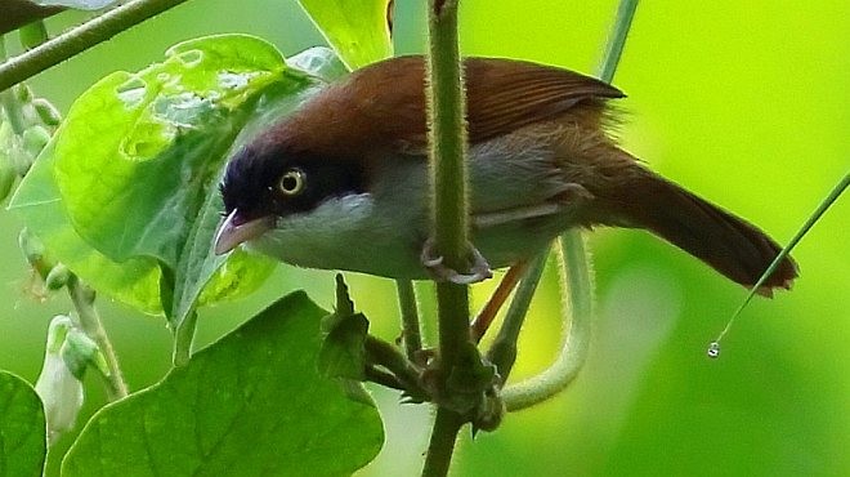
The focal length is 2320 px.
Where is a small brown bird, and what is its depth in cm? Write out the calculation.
Pixel: (514, 175)
Endpoints: (231, 165), (792, 263)
Size in pixels = sqrt((792 - 231)^2 + (263 - 165)^2) = 569 px
Actual size ≈ 13.4 cm
Distance = focal length * actual size / size in pixels = 2320 * 13.4 / 569 = 54.6 cm
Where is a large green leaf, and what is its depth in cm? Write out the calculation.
Pixel: (160, 169)
Endpoints: (77, 272), (263, 43)
Size in pixels = sqrt((263 - 77)^2 + (272 - 43)^2) = 295 px
Actual size ≈ 6.4 cm
Distance = focal length * actual size / size in pixels = 2320 * 6.4 / 295 = 50.3 cm
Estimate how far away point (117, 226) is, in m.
0.494
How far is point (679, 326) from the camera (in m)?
0.675
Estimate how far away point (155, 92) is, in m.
0.508
